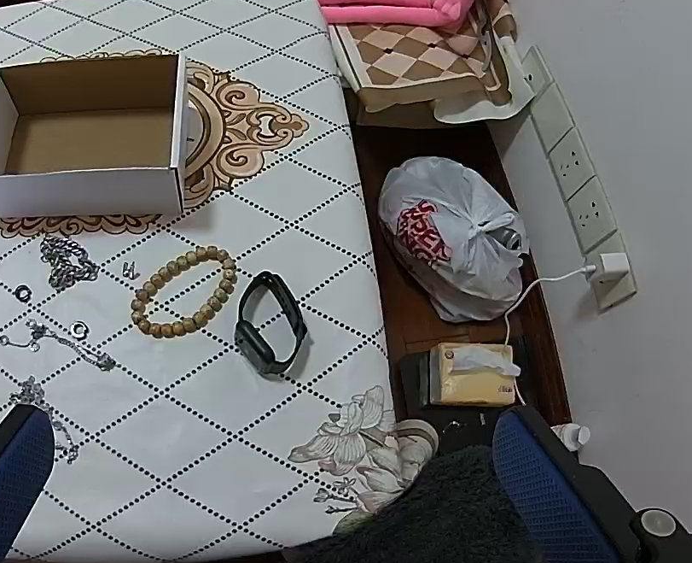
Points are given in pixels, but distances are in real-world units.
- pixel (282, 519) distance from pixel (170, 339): 15.8 centimetres.
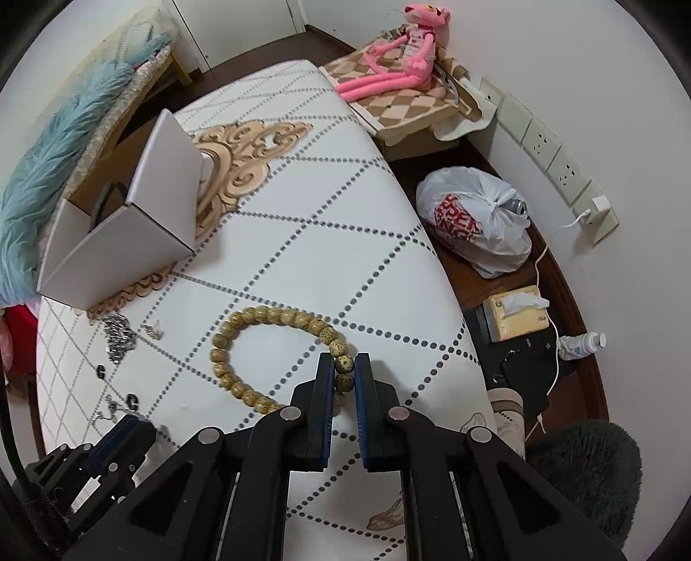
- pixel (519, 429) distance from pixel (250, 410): 21.4 centimetres.
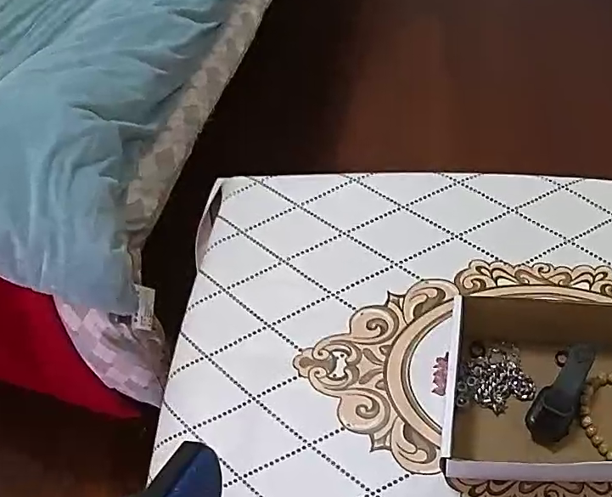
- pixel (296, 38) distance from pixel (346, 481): 146.8 centimetres.
